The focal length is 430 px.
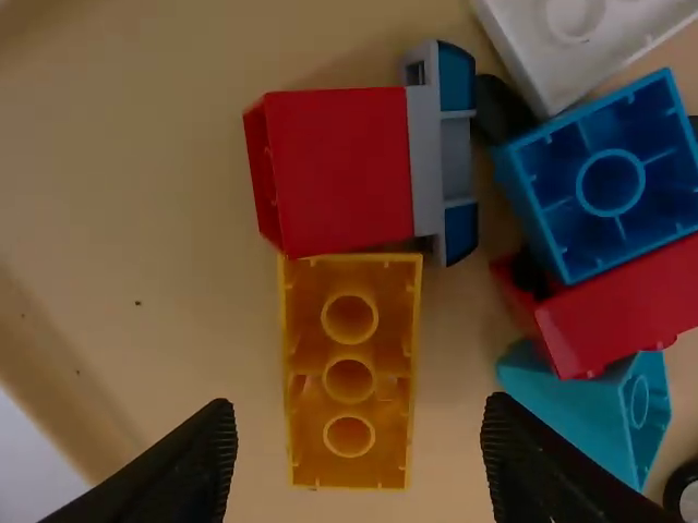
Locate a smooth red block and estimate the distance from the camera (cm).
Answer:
[340, 169], 9.0 cm

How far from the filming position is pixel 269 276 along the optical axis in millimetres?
126

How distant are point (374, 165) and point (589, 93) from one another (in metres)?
0.055

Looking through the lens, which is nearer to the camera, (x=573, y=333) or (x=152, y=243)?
(x=573, y=333)

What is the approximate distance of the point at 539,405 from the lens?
0.116m

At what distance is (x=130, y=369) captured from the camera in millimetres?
136

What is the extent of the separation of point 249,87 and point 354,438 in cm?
9.8

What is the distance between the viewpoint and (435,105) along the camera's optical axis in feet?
0.304

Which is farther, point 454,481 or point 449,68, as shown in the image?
point 454,481

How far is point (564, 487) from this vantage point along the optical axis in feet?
0.197

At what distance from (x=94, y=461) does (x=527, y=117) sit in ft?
0.562

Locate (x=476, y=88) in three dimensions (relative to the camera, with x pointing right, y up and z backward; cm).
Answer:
(2.9, 4.3, -10.4)

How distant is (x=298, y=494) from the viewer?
147 millimetres

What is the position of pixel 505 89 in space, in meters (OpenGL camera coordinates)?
(0.036, 0.043, -0.104)

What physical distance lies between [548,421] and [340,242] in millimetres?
77

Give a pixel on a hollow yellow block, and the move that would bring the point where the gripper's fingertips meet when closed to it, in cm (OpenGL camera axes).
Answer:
(349, 463), offset (-0.3, -2.1, -2.3)

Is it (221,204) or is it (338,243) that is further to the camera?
(221,204)

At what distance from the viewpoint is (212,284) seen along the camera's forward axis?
12.7 centimetres

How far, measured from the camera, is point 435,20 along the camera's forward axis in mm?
105
